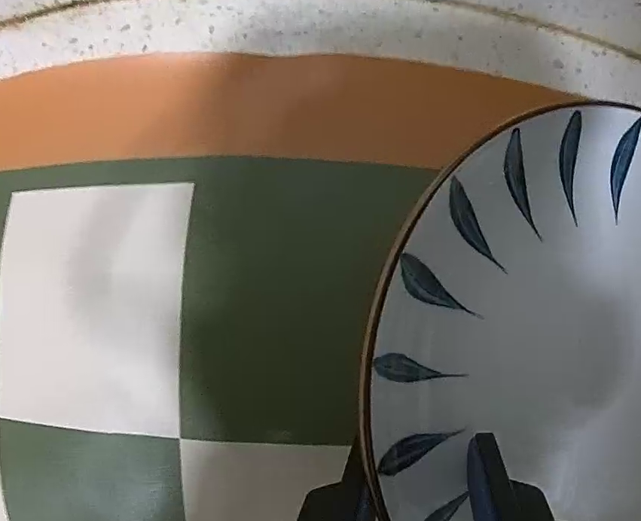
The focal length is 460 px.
Q: Out of the spot at x=90, y=66 and the spot at x=477, y=303, which one is the farther away?
(A) the spot at x=90, y=66 (B) the spot at x=477, y=303
A: A
Q: How far does the spot at x=275, y=186 lie from the point of view of this shot?
(A) 9.6 inches (B) 5.2 inches (C) 1.5 inches (D) 2.8 inches
A: B
Q: Give me the range from the camera to the spot at x=43, y=263.
(A) 14.6 inches (B) 8.6 inches (C) 24.9 inches (D) 5.1 inches
A: D
Q: Find the distance between the spot at x=563, y=159 and the camera.
(A) 2.2 inches (B) 4.4 inches
A: B
Q: Would the spot at x=587, y=431 be more than 10 inches from the camera in this shot?
(A) Yes (B) No
A: B
Q: need distance the spot at x=144, y=272 to the spot at x=275, y=186
(A) 1.8 inches (B) 2.7 inches (C) 0.8 inches (D) 1.2 inches
A: A
